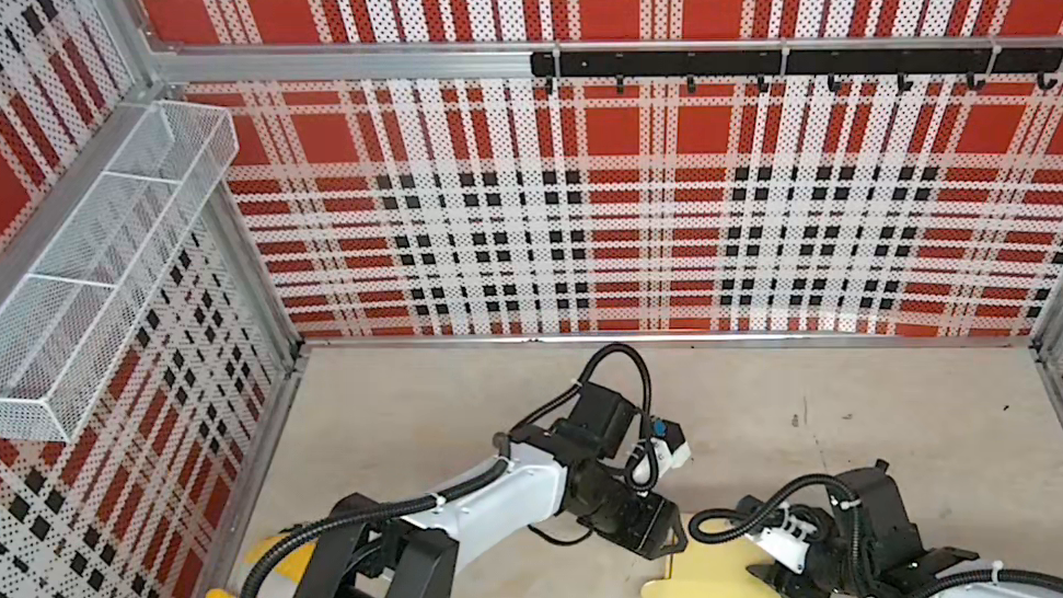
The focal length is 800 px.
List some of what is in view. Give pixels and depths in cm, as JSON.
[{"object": "white wire mesh basket", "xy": [100, 267], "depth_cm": 78.1}, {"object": "black hook rail", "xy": [549, 68], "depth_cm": 89.5}]
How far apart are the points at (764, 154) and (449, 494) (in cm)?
67.0
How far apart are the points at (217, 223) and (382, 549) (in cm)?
70.5
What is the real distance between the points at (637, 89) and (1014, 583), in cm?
69.6
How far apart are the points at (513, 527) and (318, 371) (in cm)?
69.0
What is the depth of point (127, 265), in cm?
72.5
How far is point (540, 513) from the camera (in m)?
0.691
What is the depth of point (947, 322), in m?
1.259
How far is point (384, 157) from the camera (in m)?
1.036
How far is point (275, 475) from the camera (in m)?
1.091
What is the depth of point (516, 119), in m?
0.995
